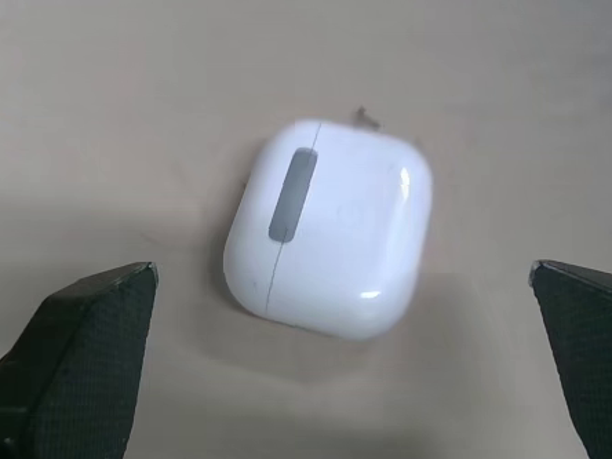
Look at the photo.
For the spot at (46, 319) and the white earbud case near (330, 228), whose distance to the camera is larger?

the white earbud case near (330, 228)

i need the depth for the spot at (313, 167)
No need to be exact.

5 inches

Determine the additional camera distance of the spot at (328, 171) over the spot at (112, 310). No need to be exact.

2 inches

